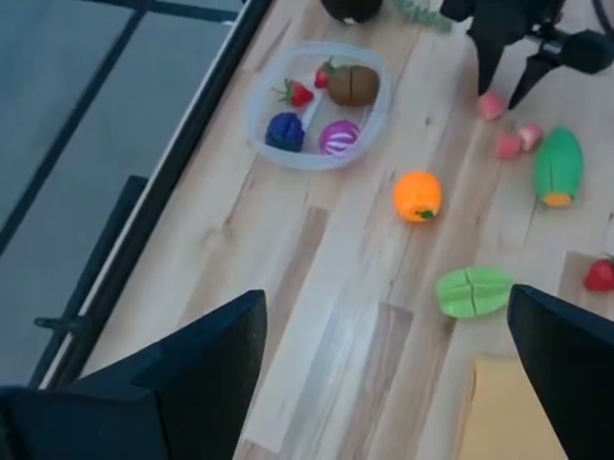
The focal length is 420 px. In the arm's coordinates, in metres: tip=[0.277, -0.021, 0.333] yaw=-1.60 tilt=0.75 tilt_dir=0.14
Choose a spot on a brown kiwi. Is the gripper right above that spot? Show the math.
Brown kiwi: at (353, 87)
Where the gripper would land: (410, 379)
Gap right in the image ≈ -0.050 m
Gap up in the image ≈ 0.332 m
Image right, in the arm's axes = (cos(yaw), sin(yaw)) = (cos(-1.60), sin(-1.60)) = (-0.029, -1.000)
Image up, in the arm's axes = (-sin(yaw), cos(yaw)) = (1.000, -0.029)
Move = gap right × image right + gap up × image up = -0.050 × (-0.029, -1.000) + 0.332 × (1.000, -0.029) = (0.333, 0.040) m
Target = tip + move = (0.277, -0.021) + (0.333, 0.040) = (0.610, 0.019) m
Distance to move = √(0.333² + 0.040²) = 0.335 m
Lined up (within 0.02 m)? 0.335 ≥ 0.02, so no
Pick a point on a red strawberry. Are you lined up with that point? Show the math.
Red strawberry: at (604, 281)
Where the gripper would land: (410, 379)
Gap right in the image ≈ 0.192 m
Gap up in the image ≈ 0.087 m
Image right, in the arm's axes = (cos(yaw), sin(yaw)) = (cos(-1.60), sin(-1.60)) = (-0.029, -1.000)
Image up, in the arm's axes = (-sin(yaw), cos(yaw)) = (1.000, -0.029)
Move = gap right × image right + gap up × image up = 0.192 × (-0.029, -1.000) + 0.087 × (1.000, -0.029) = (0.081, -0.195) m
Target = tip + move = (0.277, -0.021) + (0.081, -0.195) = (0.358, -0.216) m
Distance to move = √(0.081² + (-0.195)²) = 0.211 m
Lined up (within 0.02 m)? 0.211 ≥ 0.02, so no
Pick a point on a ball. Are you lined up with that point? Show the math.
Ball: at (341, 132)
Where the gripper would land: (410, 379)
Gap right in the image ≈ -0.063 m
Gap up in the image ≈ 0.267 m
Image right, in the arm's axes = (cos(yaw), sin(yaw)) = (cos(-1.60), sin(-1.60)) = (-0.029, -1.000)
Image up, in the arm's axes = (-sin(yaw), cos(yaw)) = (1.000, -0.029)
Move = gap right × image right + gap up × image up = -0.063 × (-0.029, -1.000) + 0.267 × (1.000, -0.029) = (0.269, 0.055) m
Target = tip + move = (0.277, -0.021) + (0.269, 0.055) = (0.546, 0.034) m
Distance to move = √(0.269² + 0.055²) = 0.275 m
Lined up (within 0.02 m)? 0.275 ≥ 0.02, so no
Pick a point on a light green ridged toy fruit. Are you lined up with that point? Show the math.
Light green ridged toy fruit: at (473, 288)
Where the gripper would land: (410, 379)
Gap right in the image ≈ 0.067 m
Gap up in the image ≈ 0.082 m
Image right, in the arm's axes = (cos(yaw), sin(yaw)) = (cos(-1.60), sin(-1.60)) = (-0.029, -1.000)
Image up, in the arm's axes = (-sin(yaw), cos(yaw)) = (1.000, -0.029)
Move = gap right × image right + gap up × image up = 0.067 × (-0.029, -1.000) + 0.082 × (1.000, -0.029) = (0.080, -0.069) m
Target = tip + move = (0.277, -0.021) + (0.080, -0.069) = (0.357, -0.090) m
Distance to move = √(0.080² + (-0.069)²) = 0.106 m
Lined up (within 0.02 m)? 0.106 ≥ 0.02, so no
